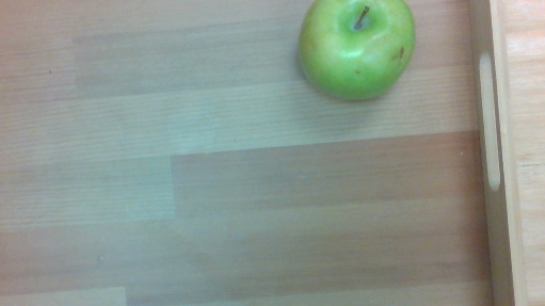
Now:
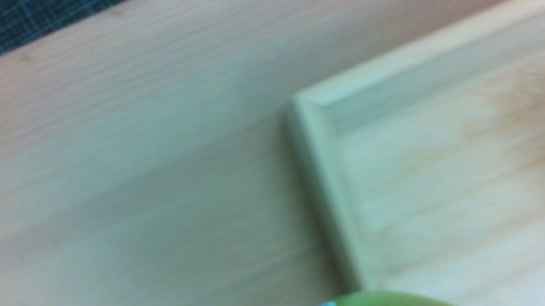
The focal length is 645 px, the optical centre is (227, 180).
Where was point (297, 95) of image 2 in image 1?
out of view
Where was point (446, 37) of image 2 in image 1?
out of view
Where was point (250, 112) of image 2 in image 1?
out of view
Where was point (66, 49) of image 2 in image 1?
out of view
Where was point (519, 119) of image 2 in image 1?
out of view
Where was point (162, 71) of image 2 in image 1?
out of view
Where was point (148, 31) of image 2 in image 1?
out of view
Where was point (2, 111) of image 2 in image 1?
out of view
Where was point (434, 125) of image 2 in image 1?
out of view
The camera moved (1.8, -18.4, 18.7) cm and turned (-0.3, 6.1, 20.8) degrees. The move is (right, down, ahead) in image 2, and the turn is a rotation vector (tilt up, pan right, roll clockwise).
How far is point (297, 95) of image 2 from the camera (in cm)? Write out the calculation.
Same point in image 1: out of view, so can't triangulate
Estimated depth: about 25.8 cm
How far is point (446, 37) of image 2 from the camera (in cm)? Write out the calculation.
Same point in image 1: out of view, so can't triangulate
Estimated depth: about 26.7 cm
